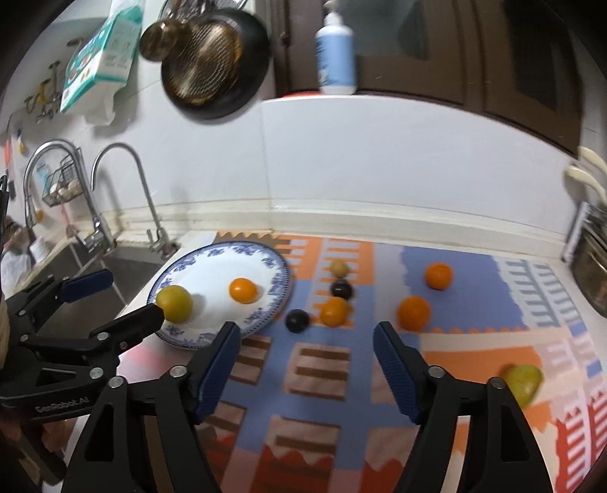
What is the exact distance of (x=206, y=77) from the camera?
26.2cm

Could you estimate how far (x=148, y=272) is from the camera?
39.8 cm

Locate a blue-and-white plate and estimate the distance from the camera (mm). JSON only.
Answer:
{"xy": [277, 288], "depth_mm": 302}

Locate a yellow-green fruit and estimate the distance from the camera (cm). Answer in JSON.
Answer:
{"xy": [175, 303], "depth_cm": 24.9}

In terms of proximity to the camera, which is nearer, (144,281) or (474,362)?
(474,362)

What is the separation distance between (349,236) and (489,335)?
0.946ft

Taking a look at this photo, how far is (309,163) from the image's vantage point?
1.227 ft

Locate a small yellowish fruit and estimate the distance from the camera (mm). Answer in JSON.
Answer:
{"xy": [339, 268], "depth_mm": 319}

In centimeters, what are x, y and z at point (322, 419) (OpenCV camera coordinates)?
(1.3, 14.1, 17.3)

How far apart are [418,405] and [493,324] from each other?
273 millimetres

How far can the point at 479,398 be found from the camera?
56mm

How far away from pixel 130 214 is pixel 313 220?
53.0cm

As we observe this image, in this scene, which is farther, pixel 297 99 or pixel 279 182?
pixel 279 182

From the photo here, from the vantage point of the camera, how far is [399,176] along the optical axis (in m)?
0.35

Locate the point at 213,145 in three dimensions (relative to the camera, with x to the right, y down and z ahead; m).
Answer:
(-0.177, -0.219, 0.379)

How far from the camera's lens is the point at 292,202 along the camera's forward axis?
0.42 meters

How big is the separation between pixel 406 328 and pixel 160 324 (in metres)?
0.24

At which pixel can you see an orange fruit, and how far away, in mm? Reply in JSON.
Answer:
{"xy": [244, 289], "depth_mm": 283}

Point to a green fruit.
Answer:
(523,381)

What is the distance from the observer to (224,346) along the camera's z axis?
3.59 inches

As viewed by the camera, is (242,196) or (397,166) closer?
(397,166)

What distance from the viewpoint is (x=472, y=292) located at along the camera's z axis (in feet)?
0.92
